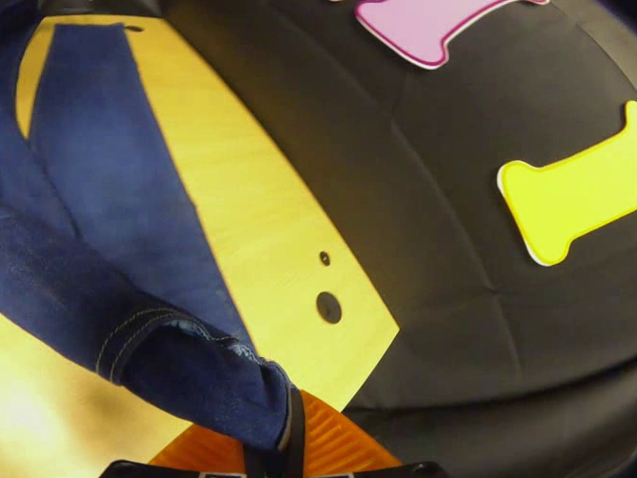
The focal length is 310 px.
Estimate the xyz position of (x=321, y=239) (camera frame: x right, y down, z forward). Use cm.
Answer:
(0.6, 0.1, 53.9)

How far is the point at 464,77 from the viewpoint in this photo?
0.980 feet

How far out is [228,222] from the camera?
414mm

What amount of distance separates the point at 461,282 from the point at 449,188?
0.583 ft

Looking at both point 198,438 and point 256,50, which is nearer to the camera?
point 198,438

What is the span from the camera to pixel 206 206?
397 mm

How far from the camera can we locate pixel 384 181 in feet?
1.542

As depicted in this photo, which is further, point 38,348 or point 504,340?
point 504,340

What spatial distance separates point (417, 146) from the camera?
0.401m

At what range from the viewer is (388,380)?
668 mm

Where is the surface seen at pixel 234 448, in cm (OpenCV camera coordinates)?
(-2.5, 7.8, 7.6)

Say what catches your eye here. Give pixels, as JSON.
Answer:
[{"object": "jeans", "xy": [193, 373]}]

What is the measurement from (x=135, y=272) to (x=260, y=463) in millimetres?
279

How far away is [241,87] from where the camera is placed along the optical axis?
0.541 meters

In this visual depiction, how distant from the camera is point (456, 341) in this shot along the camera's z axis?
0.519m

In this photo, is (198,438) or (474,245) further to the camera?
(474,245)

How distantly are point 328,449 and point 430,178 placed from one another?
0.413 metres

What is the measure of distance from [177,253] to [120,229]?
0.076 meters
